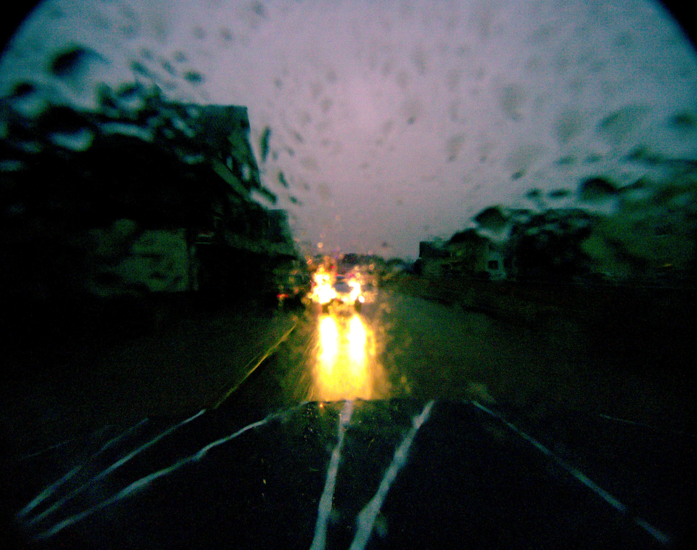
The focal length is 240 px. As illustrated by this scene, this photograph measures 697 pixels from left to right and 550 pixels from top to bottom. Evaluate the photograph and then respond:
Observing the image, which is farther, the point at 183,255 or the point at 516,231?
the point at 516,231

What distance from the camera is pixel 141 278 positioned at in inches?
389

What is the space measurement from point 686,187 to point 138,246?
3310 centimetres

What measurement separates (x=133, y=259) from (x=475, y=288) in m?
14.5

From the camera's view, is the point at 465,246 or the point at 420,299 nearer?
the point at 420,299

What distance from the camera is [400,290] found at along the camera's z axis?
1976cm

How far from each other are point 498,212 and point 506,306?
33.7 metres

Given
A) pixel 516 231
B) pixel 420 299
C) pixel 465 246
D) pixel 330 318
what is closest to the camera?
pixel 330 318

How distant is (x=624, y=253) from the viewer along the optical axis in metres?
20.7

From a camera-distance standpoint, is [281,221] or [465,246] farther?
[465,246]

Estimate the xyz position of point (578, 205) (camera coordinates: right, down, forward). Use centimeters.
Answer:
(2739, -870, 2932)

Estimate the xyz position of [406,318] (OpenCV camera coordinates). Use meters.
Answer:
(2.00, 1.46, 8.66)

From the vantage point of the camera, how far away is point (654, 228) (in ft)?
61.8

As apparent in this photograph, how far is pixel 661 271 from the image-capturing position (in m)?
19.8

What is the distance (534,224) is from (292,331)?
36.1 m

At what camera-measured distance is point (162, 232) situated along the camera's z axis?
9.91 m

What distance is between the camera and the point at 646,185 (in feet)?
63.1

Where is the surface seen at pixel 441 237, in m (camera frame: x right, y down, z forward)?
(28.33, -12.41, 75.98)

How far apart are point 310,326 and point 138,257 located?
7.80m

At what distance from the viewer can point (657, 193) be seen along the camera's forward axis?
60.8 feet

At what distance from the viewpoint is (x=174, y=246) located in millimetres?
9987

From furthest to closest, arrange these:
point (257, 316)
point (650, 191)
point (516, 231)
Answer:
point (516, 231), point (650, 191), point (257, 316)

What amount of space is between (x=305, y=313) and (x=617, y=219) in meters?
28.0
